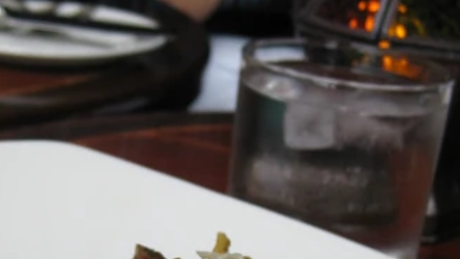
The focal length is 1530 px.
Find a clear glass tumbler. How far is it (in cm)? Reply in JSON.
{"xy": [341, 137], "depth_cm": 65.0}
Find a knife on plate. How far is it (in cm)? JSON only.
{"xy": [3, 11], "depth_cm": 88.9}
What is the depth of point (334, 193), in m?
0.66
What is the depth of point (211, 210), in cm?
63.6
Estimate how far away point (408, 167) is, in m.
0.65
